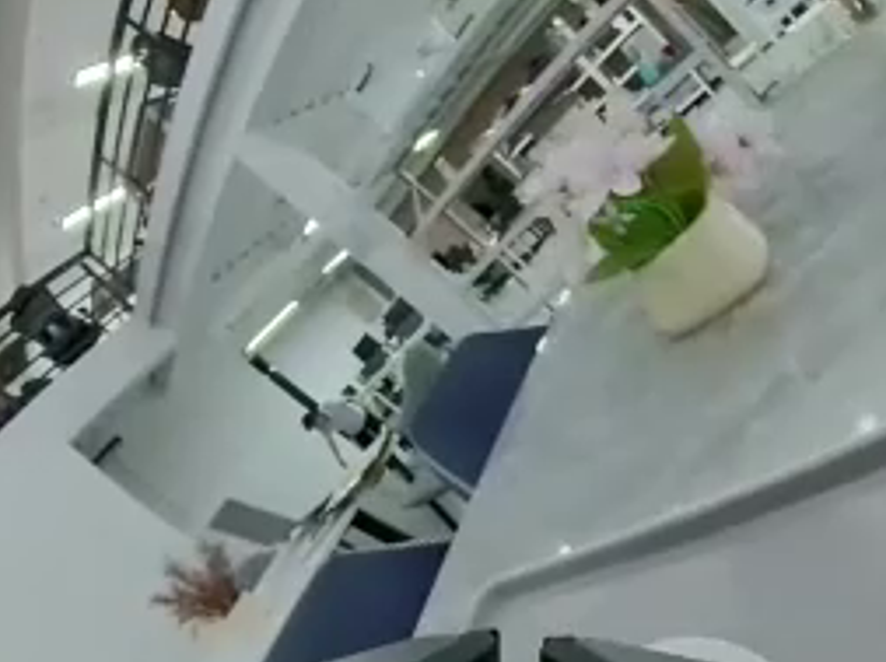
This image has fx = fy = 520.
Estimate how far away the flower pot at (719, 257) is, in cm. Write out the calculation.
Real size ≈ 12.3 cm
Edge pixels: (653, 325), (750, 223)
Apparent size = √((750 - 653)² + (325 - 223)²) = 141 px
Distance = focal length × real size / apparent size = 520 × 12.3 / 141 = 45.4 cm
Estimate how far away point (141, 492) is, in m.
3.807
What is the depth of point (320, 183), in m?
2.875
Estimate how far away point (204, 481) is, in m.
4.175
